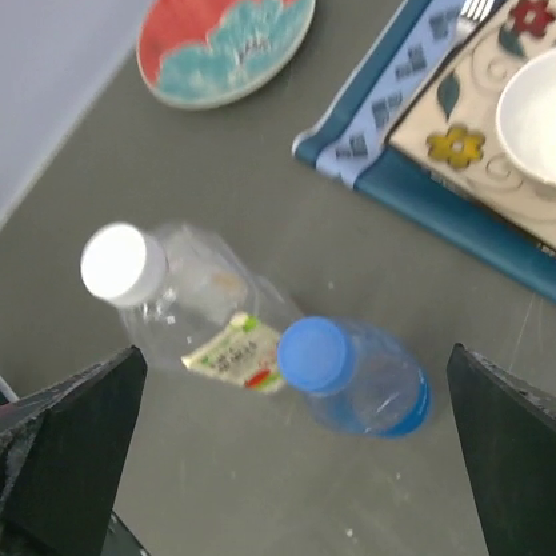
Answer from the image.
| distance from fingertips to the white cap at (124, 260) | 6 inches |
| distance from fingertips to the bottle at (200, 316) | 6 inches |
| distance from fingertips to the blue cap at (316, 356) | 3 inches |
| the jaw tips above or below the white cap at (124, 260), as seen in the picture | below |
